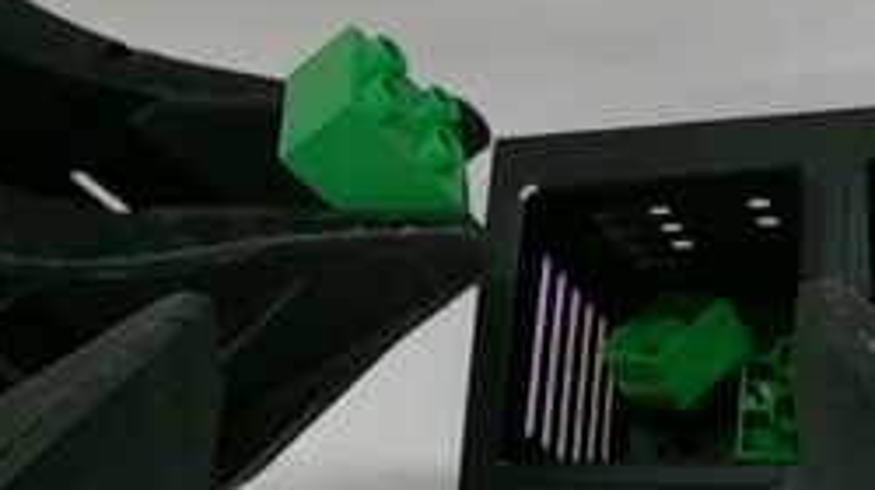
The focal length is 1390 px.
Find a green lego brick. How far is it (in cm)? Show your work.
Pixel: (372, 138)
Edges: (281, 120), (456, 120)
Size in pixels = 456 - 281 = 175 px
True size: about 3.6 cm
Distance = focal length * true size / size in pixels = 1390 * 3.6 / 175 = 28.6 cm
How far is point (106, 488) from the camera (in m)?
0.111
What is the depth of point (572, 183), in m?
0.371
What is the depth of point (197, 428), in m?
0.139
